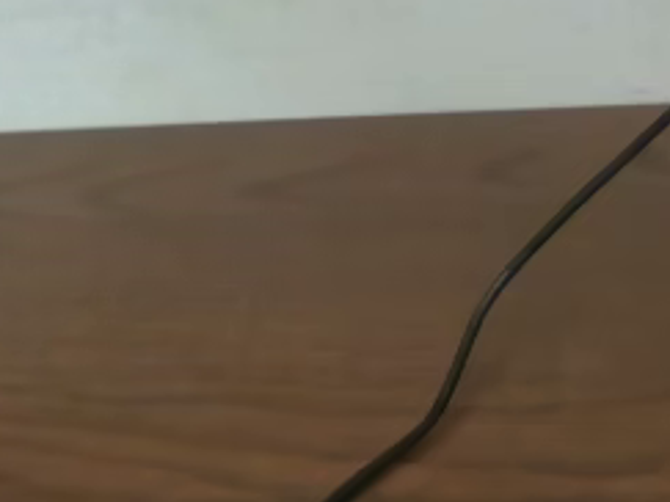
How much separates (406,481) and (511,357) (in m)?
0.084

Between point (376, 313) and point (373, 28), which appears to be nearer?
point (376, 313)

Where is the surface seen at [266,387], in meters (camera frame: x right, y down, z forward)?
(-0.029, 0.057, 0.376)

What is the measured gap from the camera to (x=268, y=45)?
60.1cm

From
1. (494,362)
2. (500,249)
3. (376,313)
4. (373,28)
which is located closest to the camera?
(494,362)

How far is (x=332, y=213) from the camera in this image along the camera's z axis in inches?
19.69

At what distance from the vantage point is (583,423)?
34.3 centimetres

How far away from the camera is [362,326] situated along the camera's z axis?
1.336 ft

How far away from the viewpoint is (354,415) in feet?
1.175

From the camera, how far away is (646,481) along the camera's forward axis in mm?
316

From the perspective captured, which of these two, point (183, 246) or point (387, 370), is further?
point (183, 246)

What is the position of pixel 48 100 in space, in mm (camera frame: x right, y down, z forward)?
(-206, -108, 634)

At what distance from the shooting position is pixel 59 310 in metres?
0.440

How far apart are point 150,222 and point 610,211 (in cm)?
25.4

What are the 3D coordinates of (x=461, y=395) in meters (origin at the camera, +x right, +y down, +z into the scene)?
(0.051, 0.058, 0.363)

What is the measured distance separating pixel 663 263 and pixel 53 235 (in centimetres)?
32.6

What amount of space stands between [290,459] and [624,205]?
9.63 inches

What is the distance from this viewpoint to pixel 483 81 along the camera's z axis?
1.972 feet

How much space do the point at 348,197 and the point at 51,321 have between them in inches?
7.09

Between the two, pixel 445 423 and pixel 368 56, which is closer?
pixel 445 423

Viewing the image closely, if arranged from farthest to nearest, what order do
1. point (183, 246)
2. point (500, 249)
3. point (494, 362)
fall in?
1. point (183, 246)
2. point (500, 249)
3. point (494, 362)

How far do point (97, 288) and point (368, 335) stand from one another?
147 millimetres

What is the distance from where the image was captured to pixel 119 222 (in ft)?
1.691
